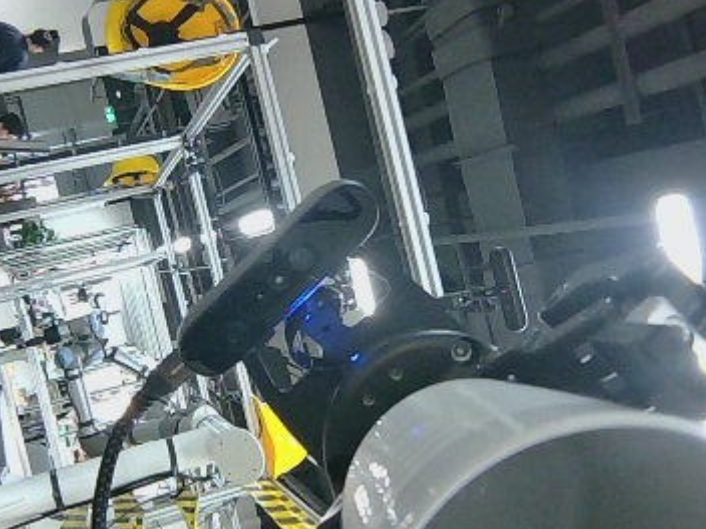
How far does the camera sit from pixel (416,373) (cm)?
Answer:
30.0 centimeters, roughly.
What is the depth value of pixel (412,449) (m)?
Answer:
About 0.171 meters from the camera.
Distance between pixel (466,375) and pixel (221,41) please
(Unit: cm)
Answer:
About 162.9 centimeters, straight-line.
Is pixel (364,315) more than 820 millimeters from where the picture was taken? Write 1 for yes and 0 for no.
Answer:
0
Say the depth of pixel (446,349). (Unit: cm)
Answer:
I'd say 30.0 centimeters.
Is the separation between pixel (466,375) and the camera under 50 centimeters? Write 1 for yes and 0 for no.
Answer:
1
